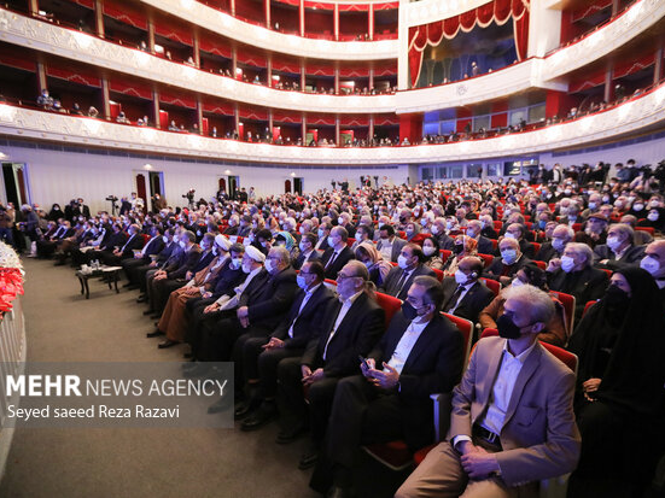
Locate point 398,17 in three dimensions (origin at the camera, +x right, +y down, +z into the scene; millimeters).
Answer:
(4053, -14086, 21556)

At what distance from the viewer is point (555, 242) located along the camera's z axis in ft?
12.3

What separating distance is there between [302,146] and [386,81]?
8.48 meters

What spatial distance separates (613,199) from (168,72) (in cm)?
1622

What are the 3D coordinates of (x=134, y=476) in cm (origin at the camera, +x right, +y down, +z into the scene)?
(-123, 142, 225)

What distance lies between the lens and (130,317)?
513 cm

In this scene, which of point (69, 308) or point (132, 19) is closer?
point (69, 308)

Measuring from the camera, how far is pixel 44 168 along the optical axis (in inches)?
507

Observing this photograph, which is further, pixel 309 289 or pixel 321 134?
pixel 321 134

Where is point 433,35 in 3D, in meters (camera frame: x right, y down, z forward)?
(5.61, -11.79, 19.53)

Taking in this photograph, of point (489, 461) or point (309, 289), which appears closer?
point (489, 461)

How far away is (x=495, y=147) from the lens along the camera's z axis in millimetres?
17399

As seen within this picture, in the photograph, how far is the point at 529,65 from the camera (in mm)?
15626

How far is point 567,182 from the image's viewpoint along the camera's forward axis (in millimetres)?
10275

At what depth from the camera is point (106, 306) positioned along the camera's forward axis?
5.66 m

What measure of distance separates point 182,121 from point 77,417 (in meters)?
19.0

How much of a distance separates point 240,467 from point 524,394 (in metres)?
1.78

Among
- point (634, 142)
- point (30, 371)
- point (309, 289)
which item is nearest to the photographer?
point (309, 289)

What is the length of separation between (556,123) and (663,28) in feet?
14.2

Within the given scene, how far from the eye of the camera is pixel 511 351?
1721mm

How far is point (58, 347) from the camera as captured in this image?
4147 millimetres

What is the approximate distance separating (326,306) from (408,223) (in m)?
3.50

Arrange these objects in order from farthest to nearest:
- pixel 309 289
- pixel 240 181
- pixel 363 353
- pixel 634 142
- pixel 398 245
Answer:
pixel 240 181 > pixel 634 142 > pixel 398 245 > pixel 309 289 > pixel 363 353
